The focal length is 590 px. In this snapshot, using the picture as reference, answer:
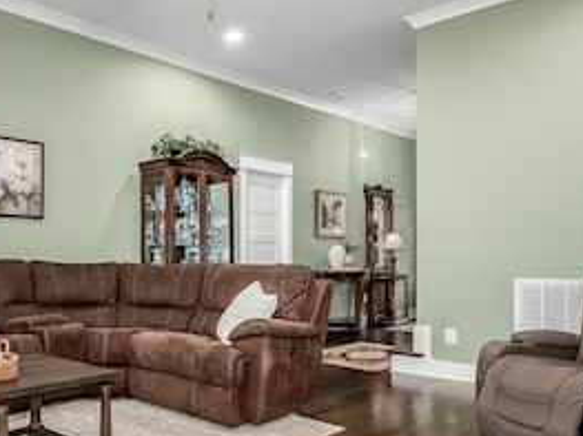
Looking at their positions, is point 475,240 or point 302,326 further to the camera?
point 475,240

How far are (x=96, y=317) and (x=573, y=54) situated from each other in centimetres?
388

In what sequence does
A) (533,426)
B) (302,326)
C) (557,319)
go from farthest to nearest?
(557,319) > (302,326) > (533,426)

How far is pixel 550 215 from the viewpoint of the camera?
190 inches

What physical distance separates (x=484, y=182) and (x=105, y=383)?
11.8 ft

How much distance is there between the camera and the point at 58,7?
457cm

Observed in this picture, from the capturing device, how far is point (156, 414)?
3486mm

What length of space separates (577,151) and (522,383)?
7.22 ft

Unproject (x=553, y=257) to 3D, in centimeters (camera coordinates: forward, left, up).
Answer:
(479, -177, -31)

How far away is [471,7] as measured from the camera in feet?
17.2

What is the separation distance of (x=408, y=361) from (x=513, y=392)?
2237 millimetres

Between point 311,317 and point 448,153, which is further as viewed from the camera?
point 448,153

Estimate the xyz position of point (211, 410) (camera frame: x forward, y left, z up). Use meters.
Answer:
(3.38, 0.48, -1.12)

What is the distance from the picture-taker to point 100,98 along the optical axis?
201 inches

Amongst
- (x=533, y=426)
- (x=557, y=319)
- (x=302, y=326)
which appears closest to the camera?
(x=533, y=426)

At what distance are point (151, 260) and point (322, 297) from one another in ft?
6.80

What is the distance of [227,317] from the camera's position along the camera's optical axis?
3.86 m

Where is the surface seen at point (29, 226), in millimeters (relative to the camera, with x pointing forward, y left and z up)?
(4451, 2106, -67)

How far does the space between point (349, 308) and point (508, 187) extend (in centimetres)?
358

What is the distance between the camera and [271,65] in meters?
6.42

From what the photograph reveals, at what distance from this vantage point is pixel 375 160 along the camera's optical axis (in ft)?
30.0

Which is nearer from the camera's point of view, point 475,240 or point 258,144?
point 475,240

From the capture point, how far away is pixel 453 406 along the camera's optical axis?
4178 mm
